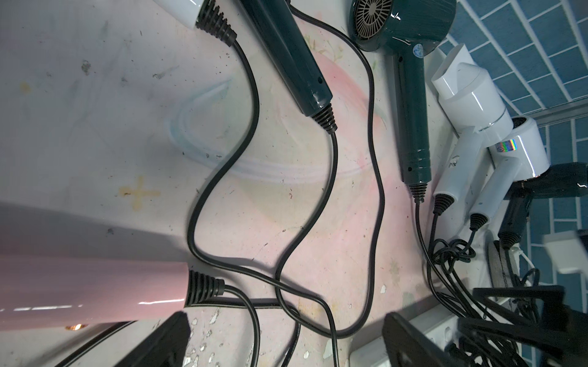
Operator: Determine whether point (303, 96) is positioned at a distance of less than 50 cm from the camera.
Robot: Yes
Operator: Along the viewing direction, how far away is point (374, 301)? Answer in a sentence.
Robot: The distance between the camera and point (374, 301) comes out to 25.7 cm.
Operator: If you measured straight from point (374, 301) to point (190, 188) with a ruler, what would you get? Answer in a sentence.
Robot: Taking depth into account, point (374, 301) and point (190, 188) are 24.5 cm apart.
Operator: Now determine: point (121, 162) or point (329, 348), which is farther from the camera? Answer in a sentence.
Robot: Between point (121, 162) and point (329, 348), the more distant from the lens is point (329, 348).
Operator: Give the depth of point (179, 334) relative to the camera. Answer in a sentence.
Robot: Seen from the camera, point (179, 334) lies at a depth of 8.4 cm.
Operator: Is point (466, 259) set back farther from the camera than point (190, 188)?
Robot: Yes
